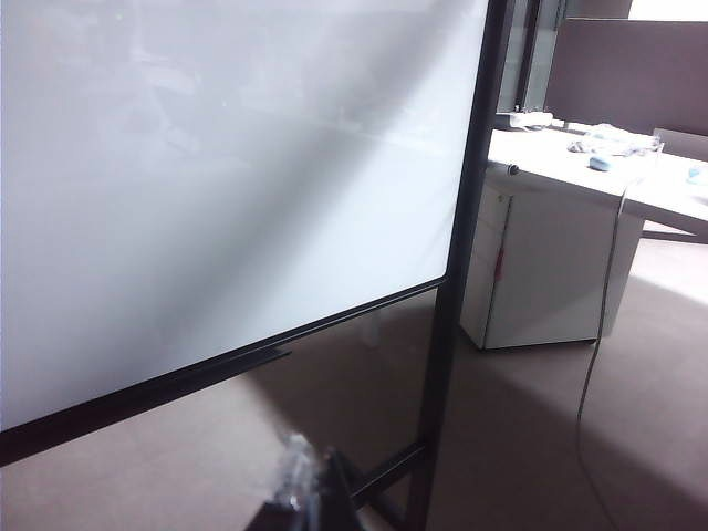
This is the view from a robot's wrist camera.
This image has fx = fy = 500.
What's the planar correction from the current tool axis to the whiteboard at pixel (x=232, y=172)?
left: 11.7cm, then down: 7.1cm
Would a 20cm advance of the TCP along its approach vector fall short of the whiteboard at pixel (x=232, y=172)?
yep
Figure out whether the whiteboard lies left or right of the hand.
left
